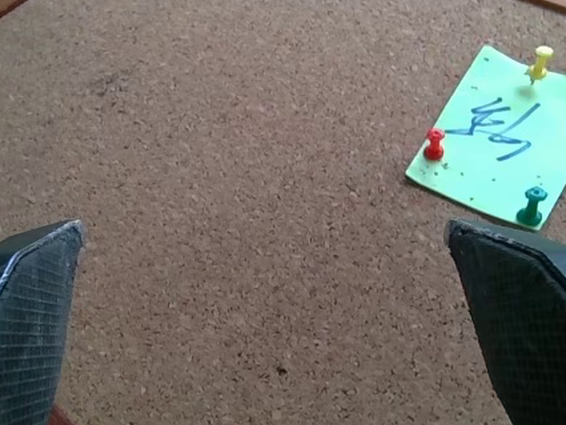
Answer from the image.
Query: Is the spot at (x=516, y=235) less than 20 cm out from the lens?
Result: yes
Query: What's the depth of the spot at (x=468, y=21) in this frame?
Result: 24.2 cm
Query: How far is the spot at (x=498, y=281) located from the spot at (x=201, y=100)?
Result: 16.7 cm
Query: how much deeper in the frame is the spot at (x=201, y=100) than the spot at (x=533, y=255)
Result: 14.7 cm
